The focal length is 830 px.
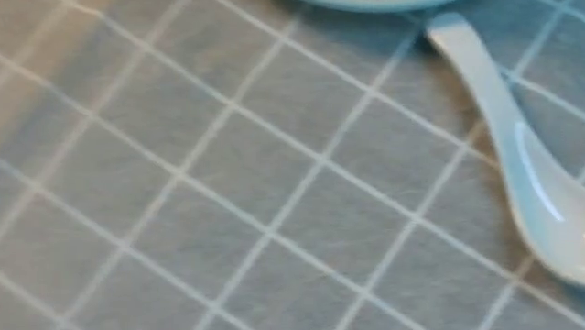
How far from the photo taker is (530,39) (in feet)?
1.23

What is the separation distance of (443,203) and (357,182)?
3.8 cm

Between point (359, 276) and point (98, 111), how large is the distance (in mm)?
137

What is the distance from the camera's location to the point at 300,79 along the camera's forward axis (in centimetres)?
37.5

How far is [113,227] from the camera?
0.35 metres

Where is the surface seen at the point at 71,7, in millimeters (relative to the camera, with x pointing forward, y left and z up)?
(393, 102, 72)

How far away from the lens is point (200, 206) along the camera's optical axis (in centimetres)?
35.7

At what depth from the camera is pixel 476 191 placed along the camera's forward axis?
35.3 centimetres

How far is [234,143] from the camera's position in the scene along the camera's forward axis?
366 mm

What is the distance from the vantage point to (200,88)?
1.232 ft

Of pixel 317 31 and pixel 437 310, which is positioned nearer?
pixel 437 310

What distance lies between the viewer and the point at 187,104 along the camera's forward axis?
37.3cm

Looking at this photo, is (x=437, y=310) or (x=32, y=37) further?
(x=32, y=37)

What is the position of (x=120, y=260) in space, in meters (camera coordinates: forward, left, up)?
(0.350, 0.073, -0.040)

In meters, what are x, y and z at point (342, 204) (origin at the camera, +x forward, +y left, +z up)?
(0.354, -0.022, -0.017)

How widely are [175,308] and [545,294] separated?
0.501 feet

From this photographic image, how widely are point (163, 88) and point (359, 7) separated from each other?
93 mm

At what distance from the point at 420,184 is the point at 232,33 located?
110 mm

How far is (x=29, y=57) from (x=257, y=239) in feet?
0.45

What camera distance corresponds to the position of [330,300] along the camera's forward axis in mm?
340
